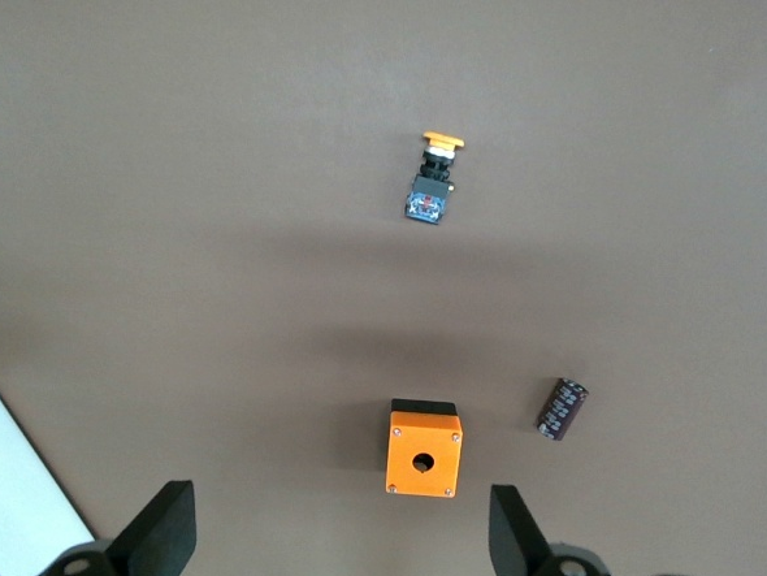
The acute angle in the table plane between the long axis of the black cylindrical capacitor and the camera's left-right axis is 66 deg.
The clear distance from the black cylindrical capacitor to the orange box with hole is 9 centimetres.
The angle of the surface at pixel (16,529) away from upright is 2 deg.
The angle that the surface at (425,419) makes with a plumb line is 1 deg.
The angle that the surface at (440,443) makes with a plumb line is 89 deg.
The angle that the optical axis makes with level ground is 76 deg.
